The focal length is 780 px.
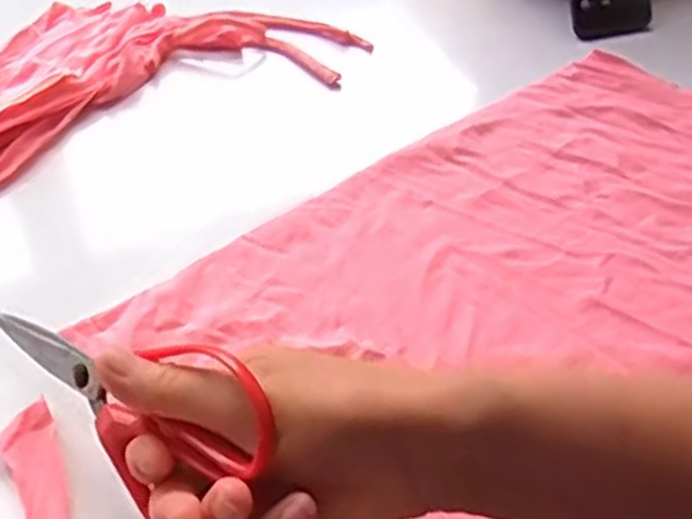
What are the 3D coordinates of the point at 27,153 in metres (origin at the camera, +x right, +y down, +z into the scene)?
(-0.194, -0.065, 0.487)

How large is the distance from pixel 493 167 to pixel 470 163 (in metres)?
0.015

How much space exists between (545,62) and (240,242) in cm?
36.6

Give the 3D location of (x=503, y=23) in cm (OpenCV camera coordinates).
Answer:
(14.3, -21.3, 70.1)

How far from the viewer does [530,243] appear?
448mm

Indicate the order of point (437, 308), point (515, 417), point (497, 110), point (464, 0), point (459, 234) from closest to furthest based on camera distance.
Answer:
point (515, 417), point (437, 308), point (459, 234), point (497, 110), point (464, 0)

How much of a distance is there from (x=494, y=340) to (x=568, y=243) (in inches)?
3.73

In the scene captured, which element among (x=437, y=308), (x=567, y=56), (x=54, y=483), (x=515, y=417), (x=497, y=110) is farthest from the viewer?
(x=567, y=56)

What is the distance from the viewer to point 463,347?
388 mm

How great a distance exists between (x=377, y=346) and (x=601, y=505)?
14.4 cm

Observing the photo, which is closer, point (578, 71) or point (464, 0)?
point (578, 71)

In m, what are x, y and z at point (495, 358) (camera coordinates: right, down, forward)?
(0.074, 0.049, 0.381)

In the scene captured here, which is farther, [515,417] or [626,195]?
[626,195]

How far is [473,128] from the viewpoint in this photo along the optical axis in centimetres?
52.1

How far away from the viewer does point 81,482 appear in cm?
32.9

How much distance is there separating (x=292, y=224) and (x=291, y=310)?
6.4 centimetres

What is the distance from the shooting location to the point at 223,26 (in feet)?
1.916

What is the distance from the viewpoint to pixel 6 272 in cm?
116.1

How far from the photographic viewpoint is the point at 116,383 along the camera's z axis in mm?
282

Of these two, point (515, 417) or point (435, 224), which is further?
point (435, 224)

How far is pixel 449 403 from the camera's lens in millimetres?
265

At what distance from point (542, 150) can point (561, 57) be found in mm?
178

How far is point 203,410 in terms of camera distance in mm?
277
